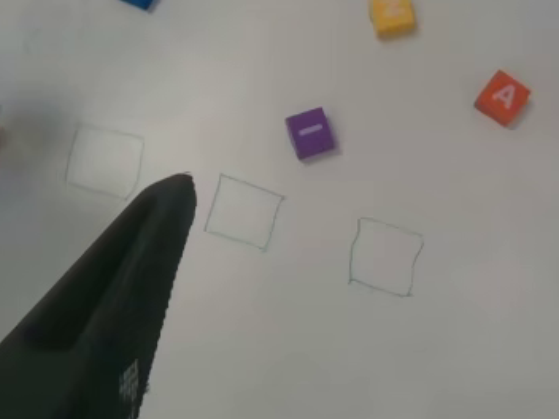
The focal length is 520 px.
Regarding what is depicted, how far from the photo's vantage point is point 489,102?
0.371 meters

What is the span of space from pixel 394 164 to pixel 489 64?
112 mm

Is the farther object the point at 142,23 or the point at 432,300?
the point at 142,23

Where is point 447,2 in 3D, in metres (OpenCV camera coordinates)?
(0.136, -0.168, 0.405)

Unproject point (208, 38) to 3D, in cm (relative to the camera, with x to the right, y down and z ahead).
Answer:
(-5.5, -13.7, 42.8)

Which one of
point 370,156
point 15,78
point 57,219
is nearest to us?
point 370,156

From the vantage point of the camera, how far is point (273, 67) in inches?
16.36

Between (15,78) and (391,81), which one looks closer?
(391,81)

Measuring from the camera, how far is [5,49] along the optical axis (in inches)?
17.77

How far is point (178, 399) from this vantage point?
377 millimetres

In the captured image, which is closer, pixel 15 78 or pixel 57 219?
pixel 57 219

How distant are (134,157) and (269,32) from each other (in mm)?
146

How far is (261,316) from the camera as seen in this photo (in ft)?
1.247

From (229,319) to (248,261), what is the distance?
45mm

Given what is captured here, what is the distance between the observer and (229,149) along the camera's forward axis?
16.04 inches

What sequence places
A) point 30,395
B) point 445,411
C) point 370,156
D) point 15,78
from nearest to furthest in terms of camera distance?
1. point 30,395
2. point 445,411
3. point 370,156
4. point 15,78

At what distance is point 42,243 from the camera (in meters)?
0.414

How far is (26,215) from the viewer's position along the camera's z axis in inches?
16.55

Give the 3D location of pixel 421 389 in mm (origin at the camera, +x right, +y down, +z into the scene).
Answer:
(101, 128, 354)

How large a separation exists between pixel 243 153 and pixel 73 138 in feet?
0.445

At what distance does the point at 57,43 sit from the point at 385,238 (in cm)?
30.9

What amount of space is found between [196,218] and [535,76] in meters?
0.286

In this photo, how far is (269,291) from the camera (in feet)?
1.255
